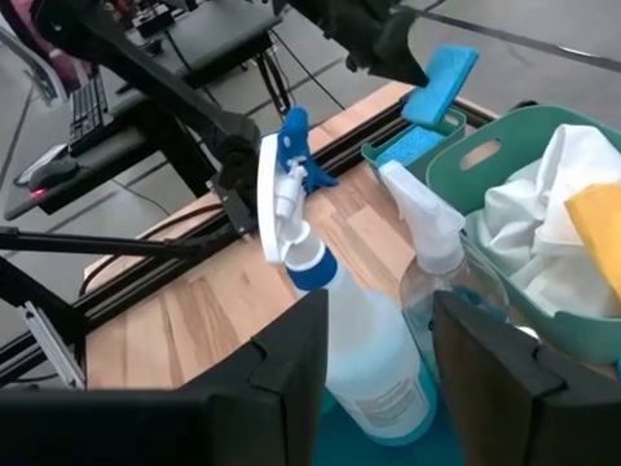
Which way must the white cloth near [520, 228] move to reach the spray bottle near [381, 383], left or right? left
Assuming the white cloth near [520, 228] stays put, should the blue sponge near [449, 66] be carried down or up in the picture to reach it? down
Please say which way the blue sponge must be moved horizontally for it to be centred in this photo. left
